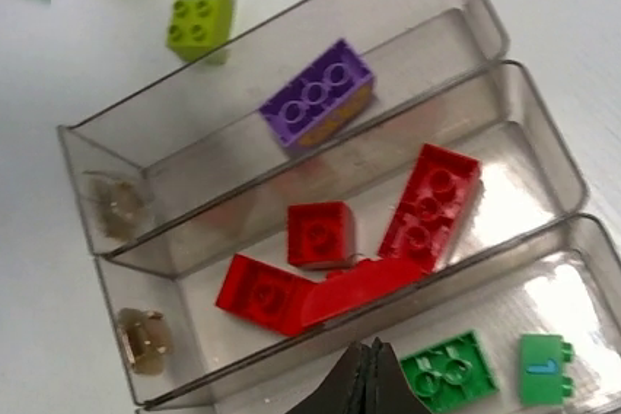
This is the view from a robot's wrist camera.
Question: From the camera's view, the dark green lego seen at (x=545, y=385) is on which side of the purple lego seen at (x=331, y=91): left or right?
Answer: Right

Question: Moving the green brick seen at (x=448, y=375) only sideways to close the gap with the purple lego seen at (x=331, y=91), does it go left or right?
Answer: Left

Question: If the image were rotated by 180 degrees, would the dark green lego seen at (x=545, y=385) lie to the left or right of the green brick seen at (x=448, y=375)?
Answer: Left

